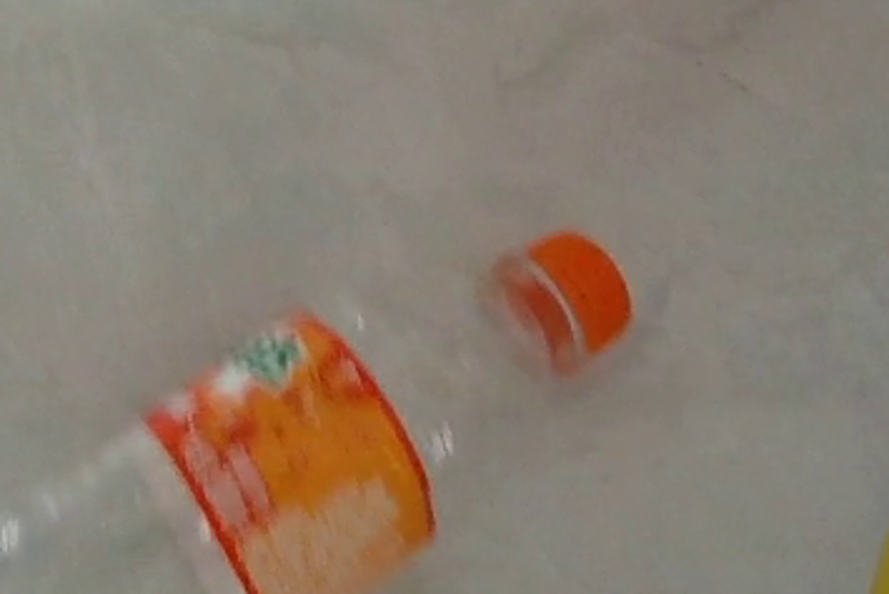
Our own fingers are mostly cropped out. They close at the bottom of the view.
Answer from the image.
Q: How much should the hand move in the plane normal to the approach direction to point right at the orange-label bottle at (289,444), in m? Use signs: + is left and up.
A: 0.016, -0.047
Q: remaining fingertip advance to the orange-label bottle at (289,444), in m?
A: 0.075
